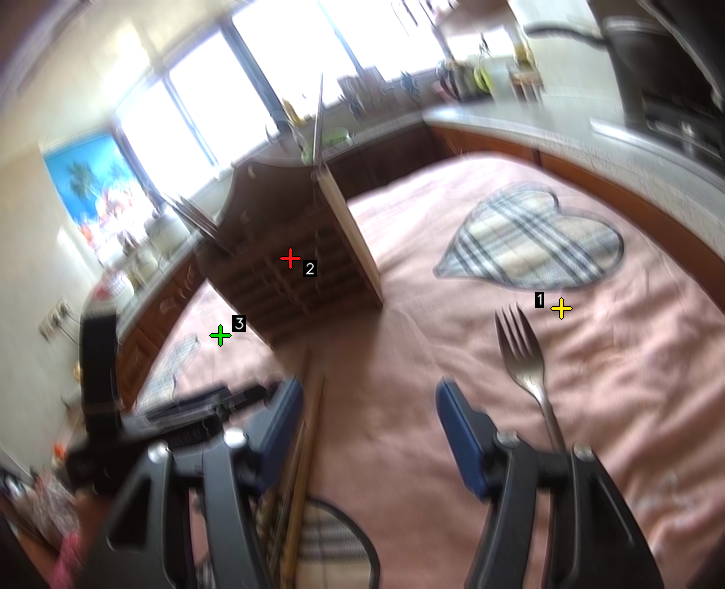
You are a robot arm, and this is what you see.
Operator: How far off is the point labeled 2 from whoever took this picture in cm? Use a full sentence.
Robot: The point labeled 2 is at a depth of 22.1 cm.
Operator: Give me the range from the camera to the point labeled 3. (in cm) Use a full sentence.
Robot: The photo places the point labeled 3 at a depth of 36.2 cm.
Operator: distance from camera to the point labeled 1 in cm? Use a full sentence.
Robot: From the lens, the point labeled 1 is about 16.2 cm away.
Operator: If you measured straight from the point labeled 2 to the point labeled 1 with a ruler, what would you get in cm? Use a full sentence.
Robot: The point labeled 2 and the point labeled 1 are 21.2 cm apart.
